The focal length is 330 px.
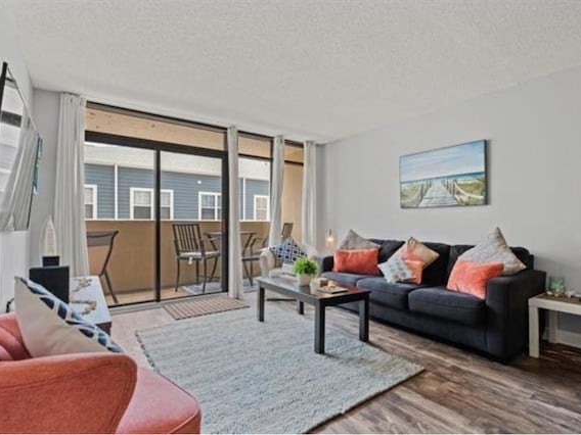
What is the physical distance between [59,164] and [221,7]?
2.61m

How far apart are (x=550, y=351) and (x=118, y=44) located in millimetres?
4354

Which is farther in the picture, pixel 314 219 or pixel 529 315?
pixel 314 219

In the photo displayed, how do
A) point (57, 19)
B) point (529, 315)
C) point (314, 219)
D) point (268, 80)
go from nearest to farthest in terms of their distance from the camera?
point (57, 19) < point (529, 315) < point (268, 80) < point (314, 219)

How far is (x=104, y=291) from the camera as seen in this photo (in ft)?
14.0

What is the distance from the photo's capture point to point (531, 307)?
8.89 ft

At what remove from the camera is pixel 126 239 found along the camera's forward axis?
4.48 m

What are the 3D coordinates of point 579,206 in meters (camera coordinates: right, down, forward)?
(2.56, -0.10, 2.91)

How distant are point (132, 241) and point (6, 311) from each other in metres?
2.47

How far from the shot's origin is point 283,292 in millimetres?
3249

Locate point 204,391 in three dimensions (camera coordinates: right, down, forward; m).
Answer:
(-0.56, 1.12, 2.13)

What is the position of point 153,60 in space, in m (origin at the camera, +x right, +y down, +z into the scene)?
(-1.17, -1.34, 2.83)

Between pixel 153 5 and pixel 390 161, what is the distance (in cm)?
344

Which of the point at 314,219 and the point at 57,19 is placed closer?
the point at 57,19

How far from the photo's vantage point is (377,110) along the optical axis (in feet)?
13.5

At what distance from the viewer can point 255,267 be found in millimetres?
5605

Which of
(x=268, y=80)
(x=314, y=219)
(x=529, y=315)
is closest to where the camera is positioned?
(x=529, y=315)

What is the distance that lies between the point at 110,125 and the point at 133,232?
1.41 meters

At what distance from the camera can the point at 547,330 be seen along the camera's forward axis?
10.00 feet

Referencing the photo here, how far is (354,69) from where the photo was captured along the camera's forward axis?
9.78 ft

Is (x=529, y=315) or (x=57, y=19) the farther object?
(x=529, y=315)

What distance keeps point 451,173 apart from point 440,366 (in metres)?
2.27

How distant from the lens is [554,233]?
10.0ft
